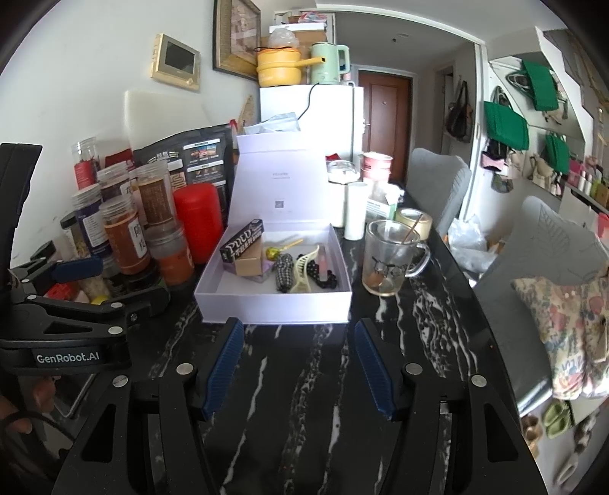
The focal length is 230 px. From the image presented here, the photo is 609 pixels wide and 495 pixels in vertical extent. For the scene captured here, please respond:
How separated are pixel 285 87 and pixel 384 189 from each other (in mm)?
793

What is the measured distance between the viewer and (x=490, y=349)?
26.1 centimetres

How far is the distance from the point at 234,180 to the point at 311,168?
0.188 meters

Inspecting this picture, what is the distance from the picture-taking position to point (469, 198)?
5.292ft

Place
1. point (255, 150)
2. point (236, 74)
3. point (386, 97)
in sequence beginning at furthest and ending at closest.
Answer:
point (386, 97)
point (236, 74)
point (255, 150)

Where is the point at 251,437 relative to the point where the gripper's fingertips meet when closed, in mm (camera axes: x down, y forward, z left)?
(155, 67, 52)

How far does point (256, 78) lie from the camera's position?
97.2cm

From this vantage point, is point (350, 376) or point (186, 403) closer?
point (186, 403)

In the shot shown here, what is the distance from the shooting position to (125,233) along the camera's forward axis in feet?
0.901

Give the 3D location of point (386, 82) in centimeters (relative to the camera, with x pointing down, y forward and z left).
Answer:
(-286.5, 280.4, -140.5)

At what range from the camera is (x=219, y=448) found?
0.593ft

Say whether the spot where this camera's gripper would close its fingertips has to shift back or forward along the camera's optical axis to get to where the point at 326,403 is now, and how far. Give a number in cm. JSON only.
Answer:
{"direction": "forward", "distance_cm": 10.4}

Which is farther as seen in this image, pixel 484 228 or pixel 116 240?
pixel 484 228

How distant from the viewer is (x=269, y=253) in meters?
0.456

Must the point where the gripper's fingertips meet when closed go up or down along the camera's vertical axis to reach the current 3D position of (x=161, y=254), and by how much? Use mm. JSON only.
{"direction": "up", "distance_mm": 46}

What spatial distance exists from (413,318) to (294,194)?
35.5 cm

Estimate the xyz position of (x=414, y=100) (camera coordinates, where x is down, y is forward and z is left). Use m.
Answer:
(-2.495, 2.725, -1.802)

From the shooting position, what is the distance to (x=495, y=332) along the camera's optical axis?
1.274ft

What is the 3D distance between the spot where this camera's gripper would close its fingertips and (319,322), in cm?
21.7

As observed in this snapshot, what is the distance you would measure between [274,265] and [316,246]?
0.389 ft

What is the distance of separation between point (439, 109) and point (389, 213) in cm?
298.5

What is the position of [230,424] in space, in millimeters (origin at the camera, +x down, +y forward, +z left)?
(184, 207, 77)

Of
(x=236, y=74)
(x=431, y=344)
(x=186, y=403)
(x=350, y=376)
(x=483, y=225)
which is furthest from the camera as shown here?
(x=483, y=225)

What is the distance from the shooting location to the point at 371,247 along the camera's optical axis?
0.344m

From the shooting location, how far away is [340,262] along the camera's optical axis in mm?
387

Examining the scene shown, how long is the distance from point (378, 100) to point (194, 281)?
3.999 m

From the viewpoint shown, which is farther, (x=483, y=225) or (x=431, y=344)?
(x=483, y=225)
